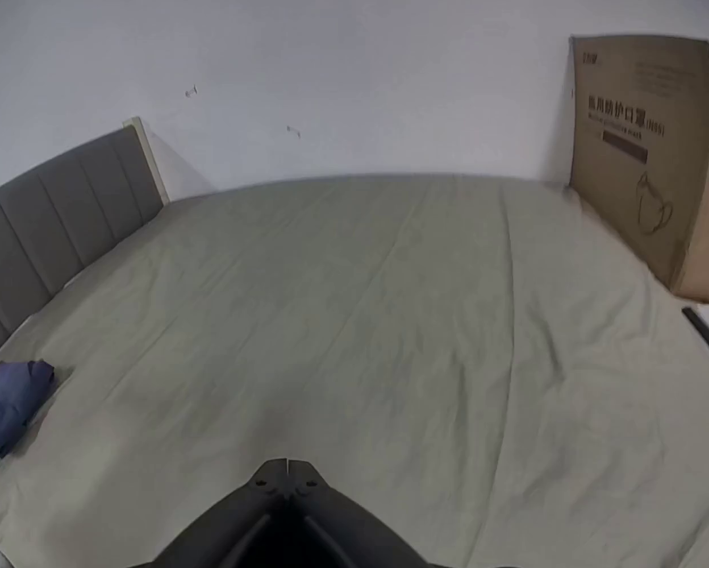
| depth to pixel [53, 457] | 238mm |
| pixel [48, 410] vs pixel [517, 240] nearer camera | pixel [48, 410] |
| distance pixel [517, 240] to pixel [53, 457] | 838mm |
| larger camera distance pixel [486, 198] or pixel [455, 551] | pixel [486, 198] |
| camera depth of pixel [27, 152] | 982mm |
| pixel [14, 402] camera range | 261mm |
